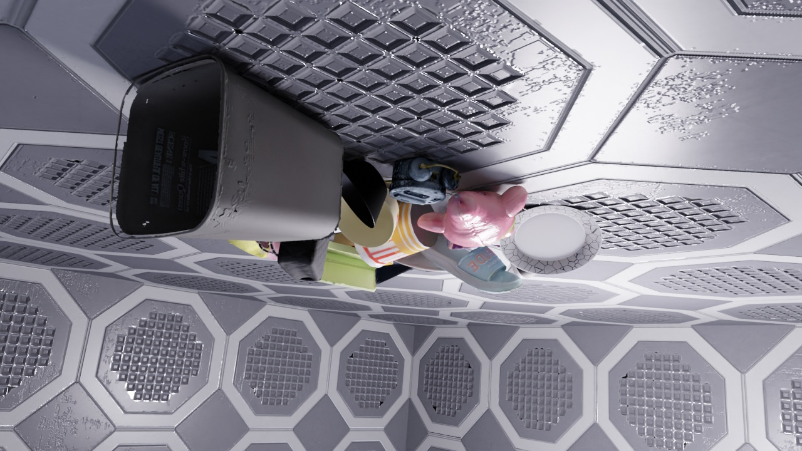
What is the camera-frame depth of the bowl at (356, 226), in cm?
99.5
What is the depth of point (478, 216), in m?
0.91
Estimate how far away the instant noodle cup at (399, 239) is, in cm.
107.4
